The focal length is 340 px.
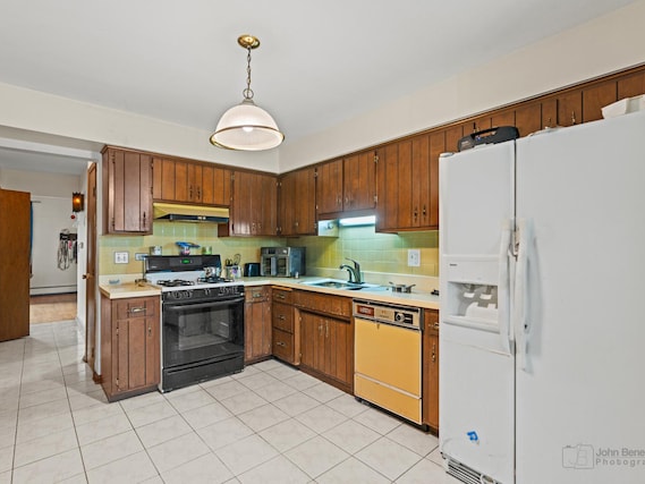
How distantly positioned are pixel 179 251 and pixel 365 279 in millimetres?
2158

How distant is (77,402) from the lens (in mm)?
3008

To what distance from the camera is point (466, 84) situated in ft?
8.54

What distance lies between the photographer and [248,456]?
7.27ft

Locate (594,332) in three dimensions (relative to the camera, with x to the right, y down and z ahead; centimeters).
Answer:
(118, 39, 149)

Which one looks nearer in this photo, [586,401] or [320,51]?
[586,401]

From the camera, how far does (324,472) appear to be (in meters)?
2.06

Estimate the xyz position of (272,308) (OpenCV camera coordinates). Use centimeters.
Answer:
(-58, 77, 399)

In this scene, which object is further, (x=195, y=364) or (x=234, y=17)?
(x=195, y=364)

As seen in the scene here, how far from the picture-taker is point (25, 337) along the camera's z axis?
5131 mm

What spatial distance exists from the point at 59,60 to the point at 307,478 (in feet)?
10.6

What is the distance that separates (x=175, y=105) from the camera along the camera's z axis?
327cm

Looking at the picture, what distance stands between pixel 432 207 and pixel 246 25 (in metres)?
1.83

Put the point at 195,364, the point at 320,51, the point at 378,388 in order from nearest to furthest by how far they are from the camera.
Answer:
the point at 320,51, the point at 378,388, the point at 195,364

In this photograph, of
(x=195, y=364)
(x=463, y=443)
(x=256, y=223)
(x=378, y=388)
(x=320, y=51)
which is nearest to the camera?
(x=463, y=443)

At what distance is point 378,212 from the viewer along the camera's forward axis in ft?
10.6

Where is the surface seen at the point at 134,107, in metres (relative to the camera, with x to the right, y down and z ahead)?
(-1.78, -1.28, 3.28)

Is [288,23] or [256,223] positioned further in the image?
[256,223]

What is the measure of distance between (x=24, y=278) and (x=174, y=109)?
3969 mm

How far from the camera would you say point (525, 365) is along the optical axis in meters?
1.67

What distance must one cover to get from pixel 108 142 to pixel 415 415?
360cm

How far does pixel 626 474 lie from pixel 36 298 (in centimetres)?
1092

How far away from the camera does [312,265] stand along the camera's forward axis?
179 inches
